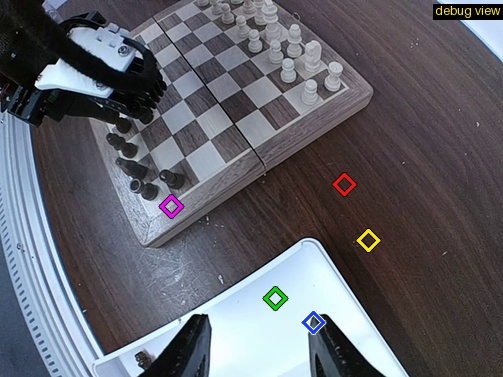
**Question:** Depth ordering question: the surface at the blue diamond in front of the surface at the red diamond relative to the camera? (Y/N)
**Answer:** Y.

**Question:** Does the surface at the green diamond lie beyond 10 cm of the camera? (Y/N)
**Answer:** Y.

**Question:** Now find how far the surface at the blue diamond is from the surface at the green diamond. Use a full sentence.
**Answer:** The direct distance between the surface at the green diamond and the surface at the blue diamond works out to 15.7 cm.

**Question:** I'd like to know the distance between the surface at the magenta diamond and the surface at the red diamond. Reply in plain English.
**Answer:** Straight-line distance, the surface at the magenta diamond to the surface at the red diamond: 16.9 cm.

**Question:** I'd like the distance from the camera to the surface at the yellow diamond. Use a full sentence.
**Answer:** The surface at the yellow diamond lies at roughly 24.0 cm from the camera.

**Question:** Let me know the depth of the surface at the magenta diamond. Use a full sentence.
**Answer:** Relative to the camera, the surface at the magenta diamond sits at a depth of 24.5 cm.

